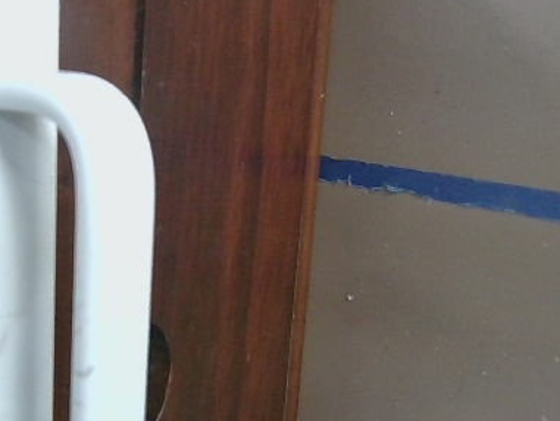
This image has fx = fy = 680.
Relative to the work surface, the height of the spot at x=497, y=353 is 0.00m.
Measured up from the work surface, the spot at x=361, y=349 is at 0.00m.
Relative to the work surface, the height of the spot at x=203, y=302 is 0.08m.
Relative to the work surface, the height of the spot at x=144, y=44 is 0.11m.
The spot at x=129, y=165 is 0.16m above the work surface.
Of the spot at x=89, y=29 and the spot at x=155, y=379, the spot at x=89, y=29 is higher.
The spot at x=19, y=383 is 0.16m above the work surface.
